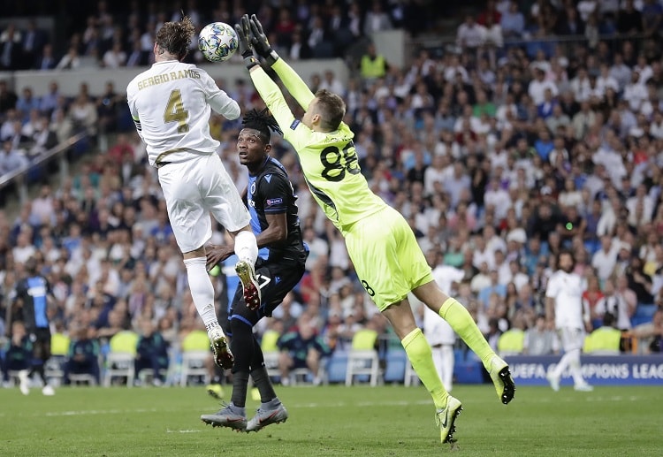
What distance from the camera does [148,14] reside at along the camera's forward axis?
33.1 metres

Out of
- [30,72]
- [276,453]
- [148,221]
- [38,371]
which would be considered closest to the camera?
[276,453]

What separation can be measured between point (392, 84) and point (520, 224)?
5.84 metres

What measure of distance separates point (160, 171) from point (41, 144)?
1999 centimetres

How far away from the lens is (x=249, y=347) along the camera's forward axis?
1090cm

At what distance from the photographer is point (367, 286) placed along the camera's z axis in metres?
9.93

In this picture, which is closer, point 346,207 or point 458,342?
point 346,207

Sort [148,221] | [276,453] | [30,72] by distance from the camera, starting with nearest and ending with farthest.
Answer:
[276,453], [148,221], [30,72]

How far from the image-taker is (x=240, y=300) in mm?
10992

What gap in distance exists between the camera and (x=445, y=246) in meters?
23.5

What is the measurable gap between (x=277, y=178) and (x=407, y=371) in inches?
476

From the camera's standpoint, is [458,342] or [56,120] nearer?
[458,342]

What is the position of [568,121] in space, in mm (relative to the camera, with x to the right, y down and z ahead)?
(5158, -2325, 24984)

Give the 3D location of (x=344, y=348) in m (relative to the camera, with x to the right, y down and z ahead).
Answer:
(0.26, 2.42, 23.12)

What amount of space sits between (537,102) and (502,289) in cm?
526

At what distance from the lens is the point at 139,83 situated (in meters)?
10.5

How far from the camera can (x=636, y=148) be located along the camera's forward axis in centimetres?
2369

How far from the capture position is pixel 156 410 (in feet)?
50.4

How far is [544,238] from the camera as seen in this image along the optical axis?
23094 mm

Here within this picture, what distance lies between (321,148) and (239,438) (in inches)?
118

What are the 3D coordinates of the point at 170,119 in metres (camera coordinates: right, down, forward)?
(-1.47, -0.99, 10.47)

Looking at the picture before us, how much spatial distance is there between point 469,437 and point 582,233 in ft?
40.8

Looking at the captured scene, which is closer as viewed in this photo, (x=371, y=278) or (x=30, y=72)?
(x=371, y=278)
